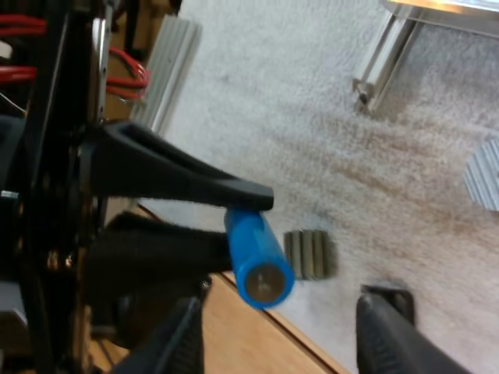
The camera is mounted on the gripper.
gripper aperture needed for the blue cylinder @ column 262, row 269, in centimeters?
1.7 centimeters
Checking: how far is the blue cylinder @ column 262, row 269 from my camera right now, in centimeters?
15.1 centimeters
